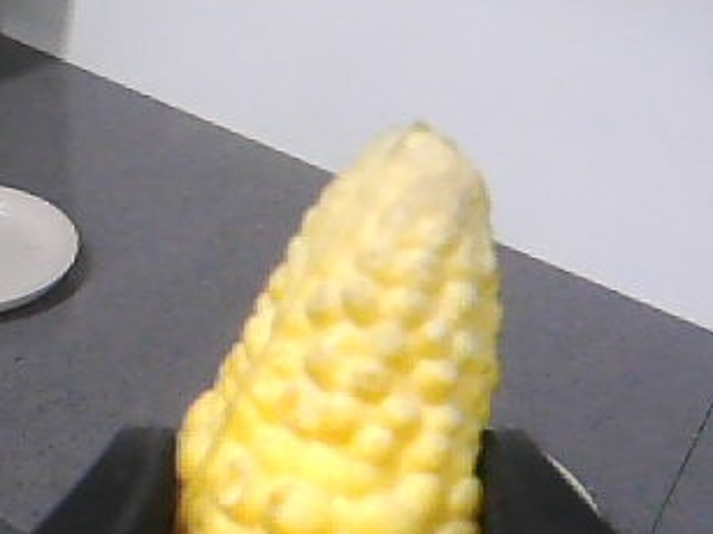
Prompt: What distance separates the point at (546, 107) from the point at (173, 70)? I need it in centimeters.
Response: approx. 45.9 cm

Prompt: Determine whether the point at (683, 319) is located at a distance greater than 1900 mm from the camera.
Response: no

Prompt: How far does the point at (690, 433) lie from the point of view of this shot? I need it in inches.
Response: approx. 39.4 in

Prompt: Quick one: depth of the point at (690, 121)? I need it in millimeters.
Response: approx. 1065 mm

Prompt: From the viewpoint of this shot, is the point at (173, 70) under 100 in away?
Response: yes

